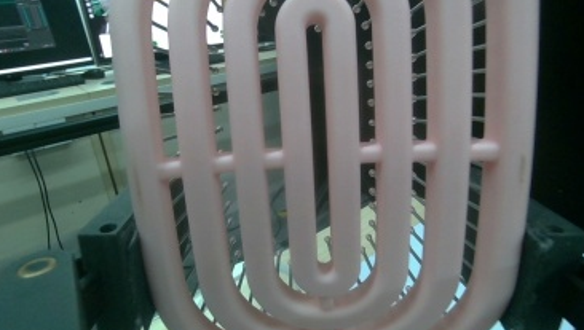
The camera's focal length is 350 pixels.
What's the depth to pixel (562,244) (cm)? 6.4 cm
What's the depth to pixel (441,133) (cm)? 6.2 cm
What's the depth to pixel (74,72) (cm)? 136.0 cm
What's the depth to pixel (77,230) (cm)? 123.8 cm
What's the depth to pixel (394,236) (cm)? 6.7 cm
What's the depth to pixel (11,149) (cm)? 73.9 cm
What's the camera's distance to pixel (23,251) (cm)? 113.4 cm
